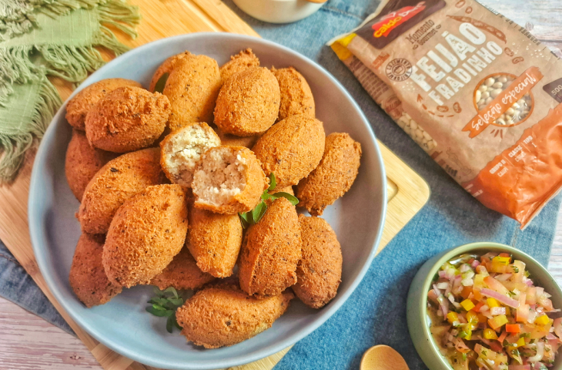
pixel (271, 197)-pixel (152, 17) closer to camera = pixel (271, 197)
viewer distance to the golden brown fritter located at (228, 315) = 33.7 cm
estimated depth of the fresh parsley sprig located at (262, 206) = 34.2 cm
